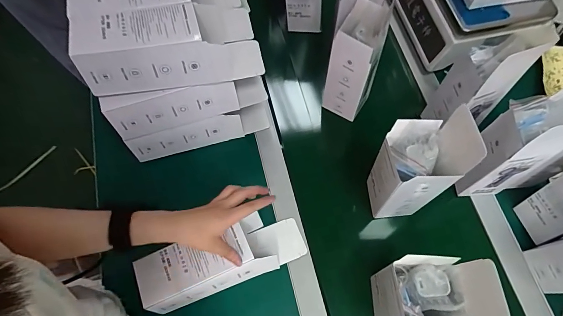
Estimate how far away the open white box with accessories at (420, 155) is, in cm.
47.0
